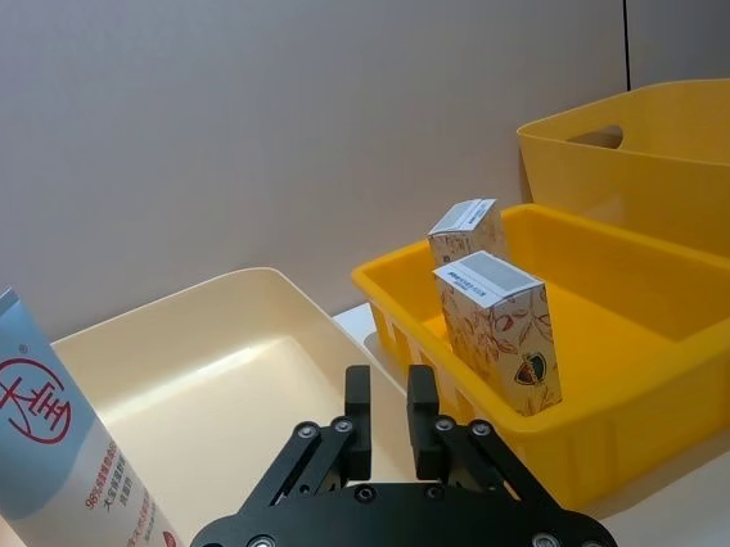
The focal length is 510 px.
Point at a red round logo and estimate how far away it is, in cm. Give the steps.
Position in the image: (28, 392)
Endpoints: (4, 362), (62, 437)
Apparent span = sqrt((62 - 4)**2 + (437 - 362)**2) = 95 px
Actual span ~ 3.7 cm
Depth = focal length * actual span / apparent span = 510 * 3.7 / 95 = 19.9 cm
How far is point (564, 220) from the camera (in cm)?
40.2
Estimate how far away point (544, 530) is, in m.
0.109
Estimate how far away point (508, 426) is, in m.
0.216
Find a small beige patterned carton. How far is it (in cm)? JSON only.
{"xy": [494, 304], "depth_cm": 25.0}
